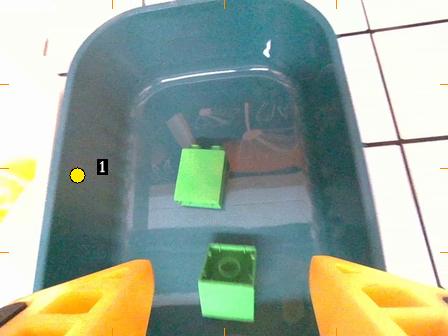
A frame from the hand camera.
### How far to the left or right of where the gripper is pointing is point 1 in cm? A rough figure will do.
Left by 9 cm.

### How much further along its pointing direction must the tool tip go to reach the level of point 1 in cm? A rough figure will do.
8 cm.

